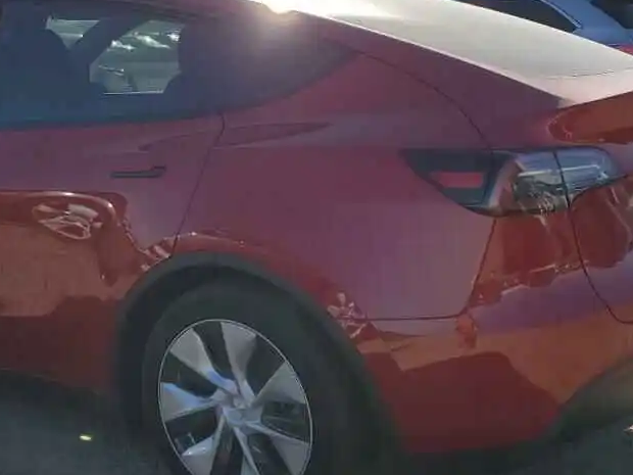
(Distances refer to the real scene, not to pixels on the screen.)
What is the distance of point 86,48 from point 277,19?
2.55 ft

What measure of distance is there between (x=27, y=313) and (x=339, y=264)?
4.28 ft

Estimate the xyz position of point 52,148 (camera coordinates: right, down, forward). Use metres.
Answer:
(-0.89, -0.30, 3.62)

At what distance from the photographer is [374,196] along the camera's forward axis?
9.80 ft

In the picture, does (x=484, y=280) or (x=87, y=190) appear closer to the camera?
(x=484, y=280)

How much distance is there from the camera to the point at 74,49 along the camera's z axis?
375 cm

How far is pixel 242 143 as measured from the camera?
10.6ft

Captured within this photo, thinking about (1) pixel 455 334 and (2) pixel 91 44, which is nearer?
(1) pixel 455 334

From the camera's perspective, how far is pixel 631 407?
10.6ft

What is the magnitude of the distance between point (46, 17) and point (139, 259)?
1.06 metres

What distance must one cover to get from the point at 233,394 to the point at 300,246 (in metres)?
0.54

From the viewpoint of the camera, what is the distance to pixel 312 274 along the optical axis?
3.04 meters

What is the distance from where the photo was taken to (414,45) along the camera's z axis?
3.20m

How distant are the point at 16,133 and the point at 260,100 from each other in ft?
3.28

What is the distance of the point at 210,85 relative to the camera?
11.1 ft

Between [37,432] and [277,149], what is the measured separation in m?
1.63

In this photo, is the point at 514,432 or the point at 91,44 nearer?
the point at 514,432

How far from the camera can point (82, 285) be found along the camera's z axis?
11.7ft

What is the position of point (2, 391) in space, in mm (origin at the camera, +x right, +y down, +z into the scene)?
(-1309, 646, 4455)

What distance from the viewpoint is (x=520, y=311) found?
2924 mm

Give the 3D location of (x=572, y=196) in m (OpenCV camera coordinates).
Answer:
(0.67, -0.11, 2.99)
